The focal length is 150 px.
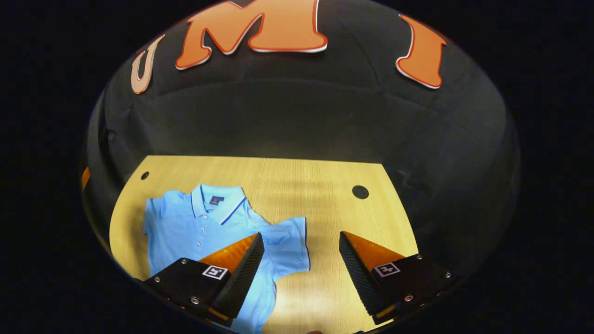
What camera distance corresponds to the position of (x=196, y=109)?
30.2 centimetres

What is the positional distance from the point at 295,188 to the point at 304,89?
0.930 ft

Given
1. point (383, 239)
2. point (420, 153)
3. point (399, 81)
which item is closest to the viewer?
point (399, 81)

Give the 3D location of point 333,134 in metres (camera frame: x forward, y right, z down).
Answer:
(0.371, 0.094, -0.106)

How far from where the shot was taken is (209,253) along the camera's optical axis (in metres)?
0.230

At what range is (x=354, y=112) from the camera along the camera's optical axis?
0.306 metres

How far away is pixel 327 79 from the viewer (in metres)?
0.244

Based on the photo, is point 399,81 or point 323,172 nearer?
point 399,81

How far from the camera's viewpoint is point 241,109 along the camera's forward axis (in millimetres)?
313

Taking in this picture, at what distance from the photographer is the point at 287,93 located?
278 mm

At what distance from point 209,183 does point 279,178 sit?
226mm

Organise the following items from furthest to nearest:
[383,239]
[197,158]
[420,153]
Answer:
[197,158] > [420,153] > [383,239]

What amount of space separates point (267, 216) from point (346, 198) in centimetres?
21.4

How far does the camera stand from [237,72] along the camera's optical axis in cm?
22.8

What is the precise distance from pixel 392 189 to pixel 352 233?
22.6 centimetres

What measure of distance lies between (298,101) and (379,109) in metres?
0.192

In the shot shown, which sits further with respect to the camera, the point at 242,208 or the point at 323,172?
the point at 323,172

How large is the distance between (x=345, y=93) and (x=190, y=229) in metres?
0.497

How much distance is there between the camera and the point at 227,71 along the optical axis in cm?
22.2

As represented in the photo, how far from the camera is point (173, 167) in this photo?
0.454 metres

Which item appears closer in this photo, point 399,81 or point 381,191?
point 399,81

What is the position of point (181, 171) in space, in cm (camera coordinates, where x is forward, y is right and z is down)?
(43.6, -44.0, 0.5)

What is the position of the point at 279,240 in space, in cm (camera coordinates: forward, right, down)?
(28.4, -4.0, 16.9)
